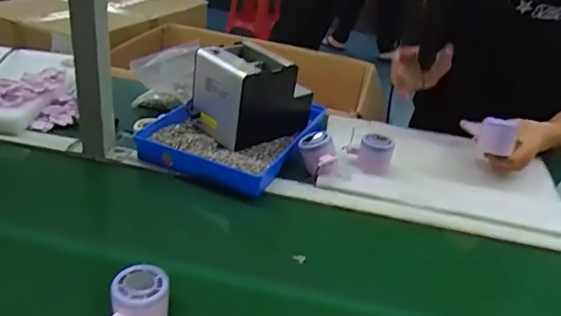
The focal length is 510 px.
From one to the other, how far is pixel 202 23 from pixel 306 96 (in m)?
0.962

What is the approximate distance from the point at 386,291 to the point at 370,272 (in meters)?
0.036

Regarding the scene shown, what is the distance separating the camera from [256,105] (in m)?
0.837

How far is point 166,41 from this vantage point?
1.462 metres

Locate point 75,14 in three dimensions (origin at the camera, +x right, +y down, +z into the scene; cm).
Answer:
(-27.9, -19.4, 69.6)

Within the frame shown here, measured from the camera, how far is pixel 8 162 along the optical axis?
35.85 inches

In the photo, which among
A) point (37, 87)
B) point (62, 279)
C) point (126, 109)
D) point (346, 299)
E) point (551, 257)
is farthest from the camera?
point (62, 279)

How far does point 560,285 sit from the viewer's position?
0.773 m

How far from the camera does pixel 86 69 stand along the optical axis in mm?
739

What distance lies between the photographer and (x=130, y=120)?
962 mm

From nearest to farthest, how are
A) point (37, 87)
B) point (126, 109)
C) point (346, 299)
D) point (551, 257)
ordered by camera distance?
point (346, 299)
point (551, 257)
point (37, 87)
point (126, 109)

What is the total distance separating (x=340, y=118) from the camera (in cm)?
101.4

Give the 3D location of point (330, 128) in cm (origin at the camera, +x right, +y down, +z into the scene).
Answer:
(9.5, -5.5, 96.8)

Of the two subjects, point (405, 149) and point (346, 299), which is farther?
point (405, 149)

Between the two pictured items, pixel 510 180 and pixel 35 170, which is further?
pixel 35 170

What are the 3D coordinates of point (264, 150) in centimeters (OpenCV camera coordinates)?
(-2.8, -1.3, 86.7)

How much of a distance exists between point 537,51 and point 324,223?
630mm

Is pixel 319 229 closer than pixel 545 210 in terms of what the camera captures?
Yes

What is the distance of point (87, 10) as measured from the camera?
0.697 m

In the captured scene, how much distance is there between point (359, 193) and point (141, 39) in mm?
843

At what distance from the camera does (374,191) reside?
81.9 cm

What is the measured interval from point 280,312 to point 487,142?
1.491ft

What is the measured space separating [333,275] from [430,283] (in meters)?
0.164
